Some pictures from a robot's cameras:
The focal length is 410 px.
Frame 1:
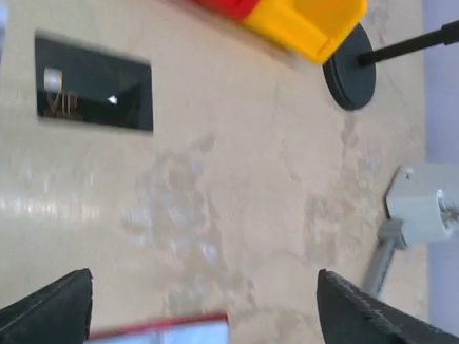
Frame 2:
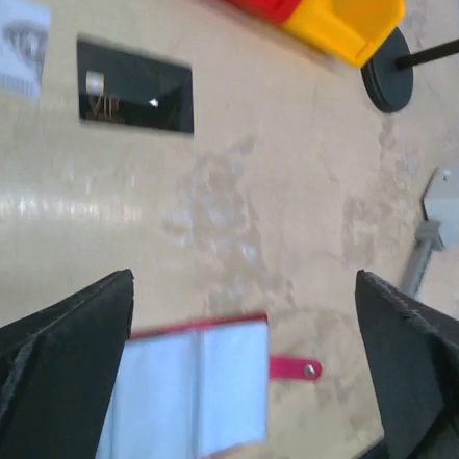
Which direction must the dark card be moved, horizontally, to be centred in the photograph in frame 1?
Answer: Right.
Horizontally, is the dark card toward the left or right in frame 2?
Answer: Left.
